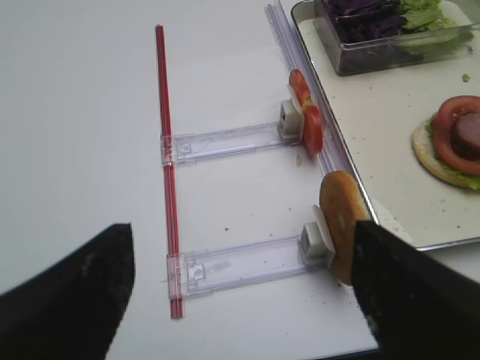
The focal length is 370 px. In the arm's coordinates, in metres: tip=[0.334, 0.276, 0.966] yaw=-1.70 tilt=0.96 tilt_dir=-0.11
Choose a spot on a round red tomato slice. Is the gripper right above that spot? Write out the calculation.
Round red tomato slice: at (455, 106)
Going straight down, the gripper lands at: (244, 343)
Error right in the image ~ 0.219 m
Error up in the image ~ 0.214 m
Image right, in the arm's axes = (cos(yaw), sin(yaw)) = (cos(-1.70), sin(-1.70)) = (-0.129, -0.992)
Image up, in the arm's axes = (-sin(yaw), cos(yaw)) = (0.992, -0.129)
Move = error right * image right + error up * image up = 0.219 * (-0.129, -0.992) + 0.214 * (0.992, -0.129) = (0.184, -0.245) m
Target = tip + move = (0.334, 0.276) + (0.184, -0.245) = (0.518, 0.031) m
Distance to move = sqrt(0.184**2 + (-0.245)**2) = 0.306 m
Lined up (within 0.02 m)? 0.306 >= 0.02, so no
